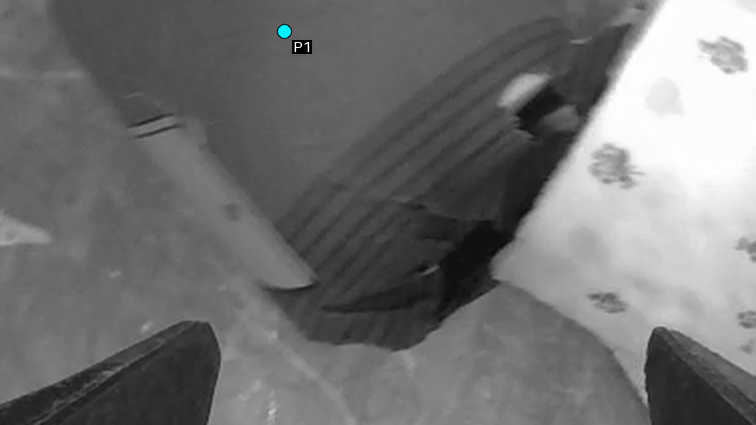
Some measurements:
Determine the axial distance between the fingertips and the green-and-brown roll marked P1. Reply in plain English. Still 7.9 cm.
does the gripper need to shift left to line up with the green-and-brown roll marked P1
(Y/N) Y
